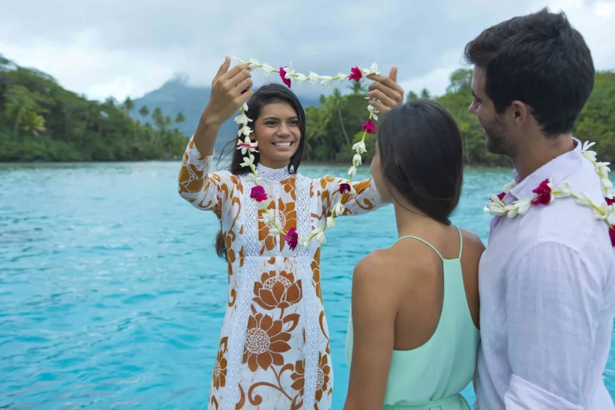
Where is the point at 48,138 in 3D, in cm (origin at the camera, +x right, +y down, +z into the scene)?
(-2674, -689, 5234)

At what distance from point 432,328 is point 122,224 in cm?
1212

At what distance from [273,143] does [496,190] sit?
19.1 metres

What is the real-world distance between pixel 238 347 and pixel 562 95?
148 centimetres

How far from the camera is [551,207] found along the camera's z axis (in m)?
1.11

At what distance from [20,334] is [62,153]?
52.8 m

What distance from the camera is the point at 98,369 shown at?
4.61 metres

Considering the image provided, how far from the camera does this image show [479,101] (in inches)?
51.4

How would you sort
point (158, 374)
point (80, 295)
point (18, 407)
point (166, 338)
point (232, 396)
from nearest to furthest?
point (232, 396) < point (18, 407) < point (158, 374) < point (166, 338) < point (80, 295)

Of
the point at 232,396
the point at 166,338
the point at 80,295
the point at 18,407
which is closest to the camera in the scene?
the point at 232,396

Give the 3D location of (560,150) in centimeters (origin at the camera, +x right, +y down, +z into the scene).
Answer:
(62, -13, 124)

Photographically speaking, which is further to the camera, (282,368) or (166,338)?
(166,338)

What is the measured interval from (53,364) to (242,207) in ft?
11.7

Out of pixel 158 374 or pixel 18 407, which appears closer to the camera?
pixel 18 407

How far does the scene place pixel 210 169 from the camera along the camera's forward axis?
77.9 inches

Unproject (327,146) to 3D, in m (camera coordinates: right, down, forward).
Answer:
(2.01, -5.82, 50.56)

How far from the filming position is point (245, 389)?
202cm

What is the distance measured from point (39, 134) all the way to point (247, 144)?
190ft

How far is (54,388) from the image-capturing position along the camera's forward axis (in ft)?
13.9

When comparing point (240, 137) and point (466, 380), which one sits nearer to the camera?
point (466, 380)

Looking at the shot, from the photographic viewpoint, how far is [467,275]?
50.7 inches

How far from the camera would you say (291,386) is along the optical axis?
206 centimetres

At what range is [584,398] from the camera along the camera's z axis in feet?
3.73
